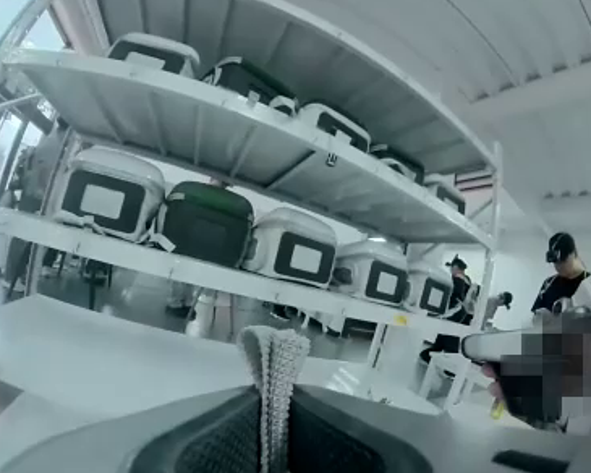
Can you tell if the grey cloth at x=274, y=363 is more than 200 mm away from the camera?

no

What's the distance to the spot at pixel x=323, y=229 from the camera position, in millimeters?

890 mm.

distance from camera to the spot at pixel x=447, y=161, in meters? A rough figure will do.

Depth: 1.27 m.

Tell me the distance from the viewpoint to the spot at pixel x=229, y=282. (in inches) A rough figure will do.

Close to 21 in.

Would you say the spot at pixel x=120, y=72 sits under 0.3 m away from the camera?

no

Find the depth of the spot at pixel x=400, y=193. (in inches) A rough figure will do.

It's 32 in away.

